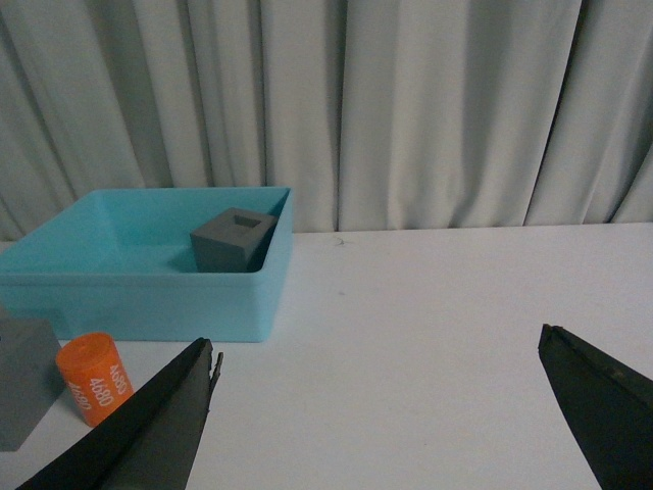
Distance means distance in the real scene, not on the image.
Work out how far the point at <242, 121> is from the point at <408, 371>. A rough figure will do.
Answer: about 16 inches
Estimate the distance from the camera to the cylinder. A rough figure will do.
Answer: about 14 inches
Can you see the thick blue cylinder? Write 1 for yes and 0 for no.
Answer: 0
